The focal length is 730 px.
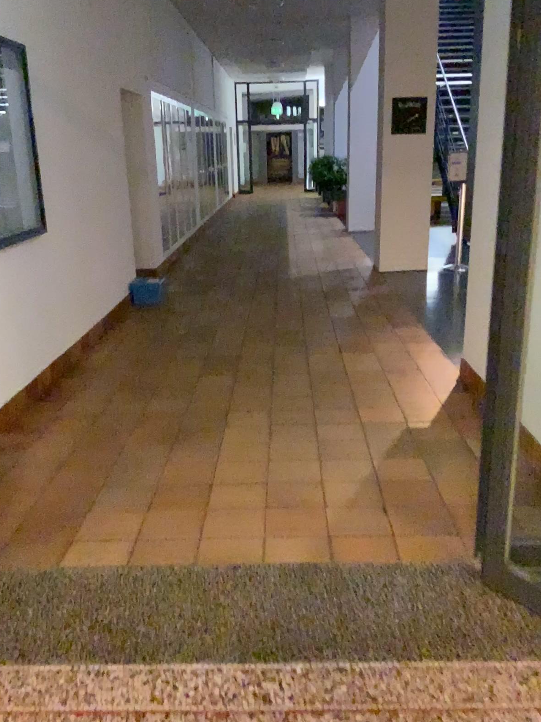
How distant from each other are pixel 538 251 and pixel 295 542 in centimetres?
165

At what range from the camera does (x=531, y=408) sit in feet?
11.0

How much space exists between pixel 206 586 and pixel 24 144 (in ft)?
10.4

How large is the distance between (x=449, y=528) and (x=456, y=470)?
56 centimetres

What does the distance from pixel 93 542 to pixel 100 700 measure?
2.83ft

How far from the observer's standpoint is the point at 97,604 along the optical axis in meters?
2.41

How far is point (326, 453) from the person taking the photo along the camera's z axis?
3.55m

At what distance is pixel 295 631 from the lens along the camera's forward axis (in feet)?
7.41

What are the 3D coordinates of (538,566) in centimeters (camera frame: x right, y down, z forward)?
(91, 70, 247)

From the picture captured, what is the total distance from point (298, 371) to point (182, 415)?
40.8 inches

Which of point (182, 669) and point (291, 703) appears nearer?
point (291, 703)

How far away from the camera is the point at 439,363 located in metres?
4.89

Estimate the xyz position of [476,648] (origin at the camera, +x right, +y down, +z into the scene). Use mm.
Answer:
(614, 855, 2156)

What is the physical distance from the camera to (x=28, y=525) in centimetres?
294

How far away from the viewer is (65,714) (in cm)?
194

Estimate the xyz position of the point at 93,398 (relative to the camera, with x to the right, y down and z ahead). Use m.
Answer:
(-1.08, 0.23, 4.45)

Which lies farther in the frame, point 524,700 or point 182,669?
point 182,669

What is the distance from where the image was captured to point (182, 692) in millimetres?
2017

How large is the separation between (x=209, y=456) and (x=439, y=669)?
172 cm

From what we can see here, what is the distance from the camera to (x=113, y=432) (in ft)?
12.8
